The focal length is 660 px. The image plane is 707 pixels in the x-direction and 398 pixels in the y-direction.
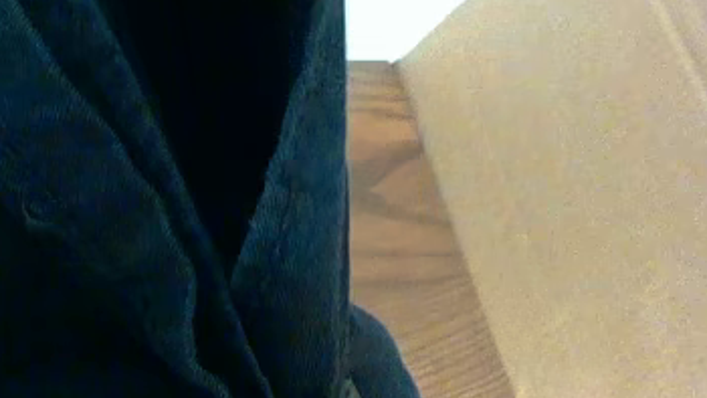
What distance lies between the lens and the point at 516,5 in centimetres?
37.9

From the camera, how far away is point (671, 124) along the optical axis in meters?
0.32

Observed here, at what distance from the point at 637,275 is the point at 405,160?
15.5 centimetres

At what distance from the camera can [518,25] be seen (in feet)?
1.24

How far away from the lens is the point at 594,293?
14.24 inches

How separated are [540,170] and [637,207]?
0.188ft

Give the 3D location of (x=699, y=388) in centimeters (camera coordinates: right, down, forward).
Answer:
(16.1, 8.9, 32.5)

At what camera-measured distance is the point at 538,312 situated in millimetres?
389

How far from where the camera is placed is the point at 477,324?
41.6 centimetres

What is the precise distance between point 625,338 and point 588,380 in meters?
0.03

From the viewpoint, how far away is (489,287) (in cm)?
41.4

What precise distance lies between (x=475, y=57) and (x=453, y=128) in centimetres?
4.6

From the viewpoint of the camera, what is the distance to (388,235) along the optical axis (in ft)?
1.33

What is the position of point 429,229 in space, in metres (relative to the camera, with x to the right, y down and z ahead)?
(0.047, 0.019, 0.425)

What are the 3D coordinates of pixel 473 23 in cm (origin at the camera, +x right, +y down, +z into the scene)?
(7.1, -10.5, 40.2)

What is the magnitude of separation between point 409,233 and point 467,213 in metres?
0.04

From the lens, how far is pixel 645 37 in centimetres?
32.7

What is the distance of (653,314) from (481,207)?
114 mm
